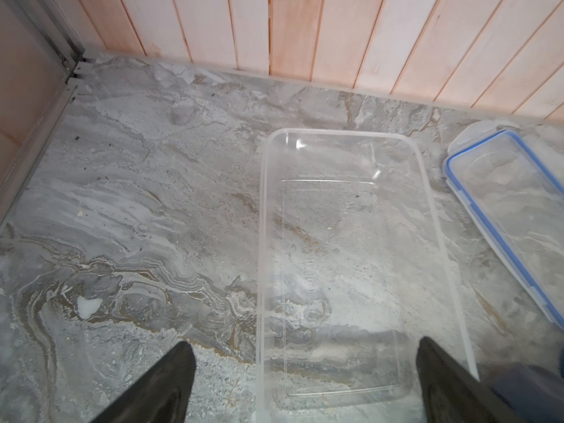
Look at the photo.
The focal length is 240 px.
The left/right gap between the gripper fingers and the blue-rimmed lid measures 32 cm right.
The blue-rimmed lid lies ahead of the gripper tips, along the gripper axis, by 19 cm.
